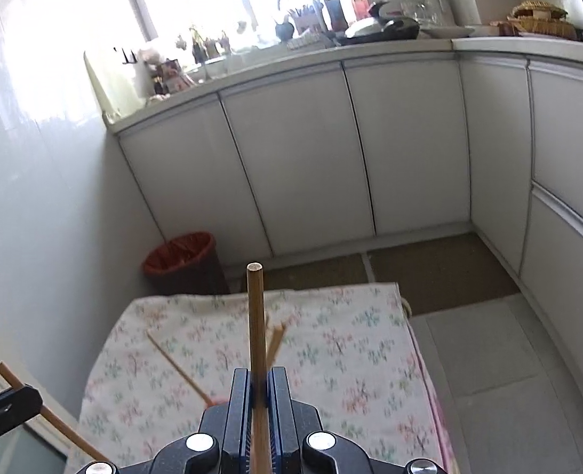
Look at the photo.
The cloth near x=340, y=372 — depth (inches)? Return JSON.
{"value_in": 18.7}
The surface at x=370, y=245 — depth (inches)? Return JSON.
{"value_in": 49.8}
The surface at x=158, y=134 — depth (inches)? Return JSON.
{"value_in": 40.3}
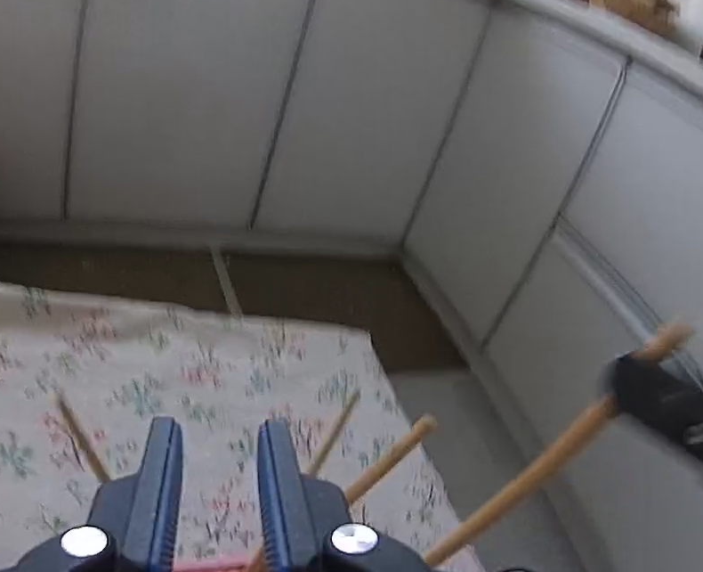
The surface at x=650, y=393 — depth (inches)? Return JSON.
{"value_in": 5.4}
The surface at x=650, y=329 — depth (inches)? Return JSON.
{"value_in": 30.6}
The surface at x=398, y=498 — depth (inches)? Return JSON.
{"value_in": 18.7}
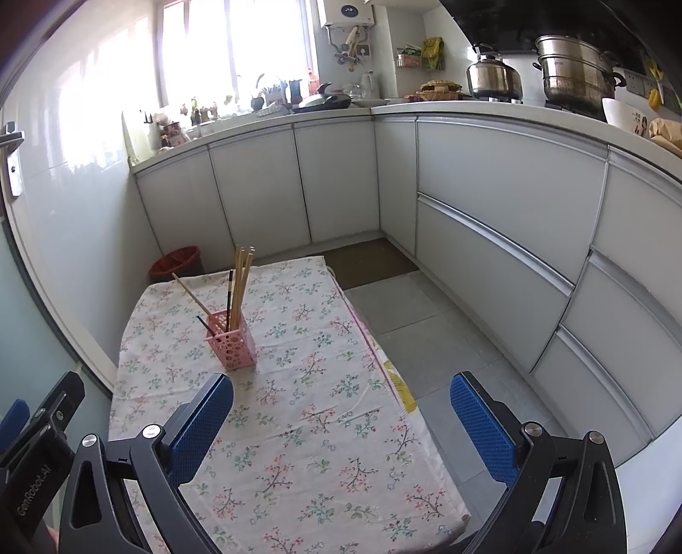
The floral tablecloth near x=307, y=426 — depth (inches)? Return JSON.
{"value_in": 15.0}
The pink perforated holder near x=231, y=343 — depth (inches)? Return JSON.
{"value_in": 17.7}
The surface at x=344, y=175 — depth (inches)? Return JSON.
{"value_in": 47.8}
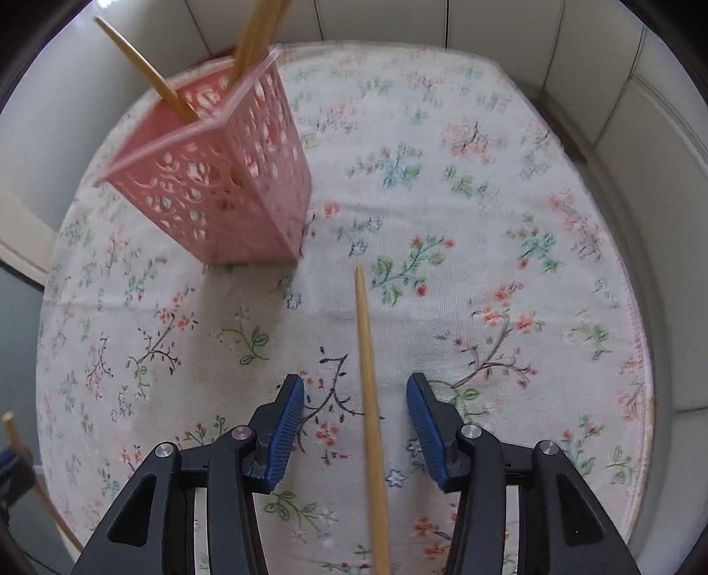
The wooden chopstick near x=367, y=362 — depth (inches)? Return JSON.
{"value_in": 5.1}
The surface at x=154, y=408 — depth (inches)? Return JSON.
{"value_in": 5.2}
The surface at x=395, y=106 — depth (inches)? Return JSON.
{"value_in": 7.5}
